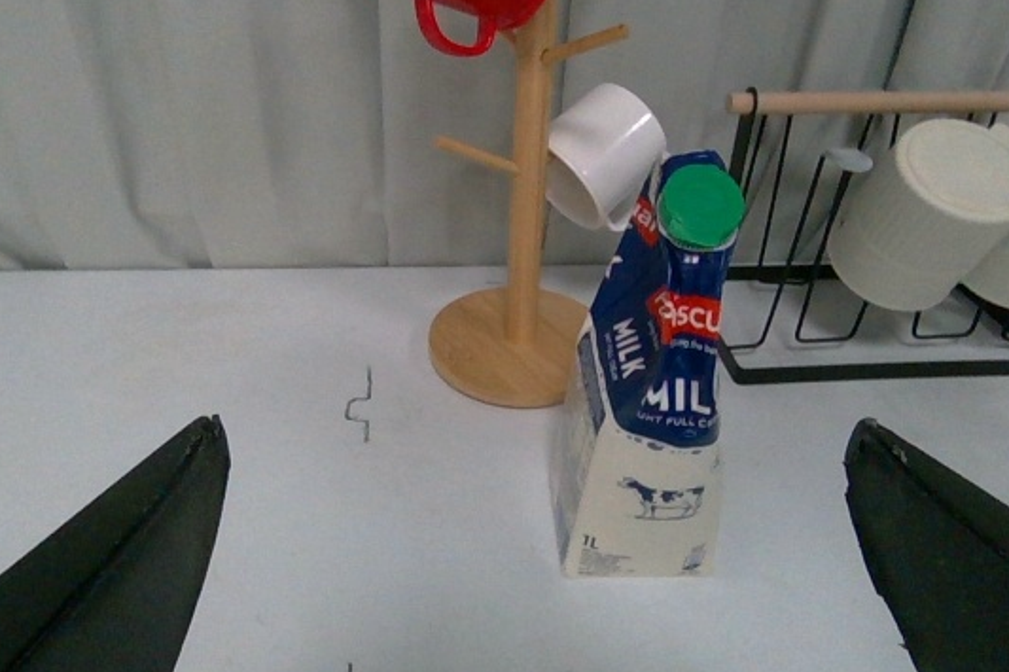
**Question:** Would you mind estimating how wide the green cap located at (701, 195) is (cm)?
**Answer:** I'd put it at 2.9 centimetres.

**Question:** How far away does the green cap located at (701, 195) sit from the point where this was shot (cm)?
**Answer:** That's 27.4 centimetres.

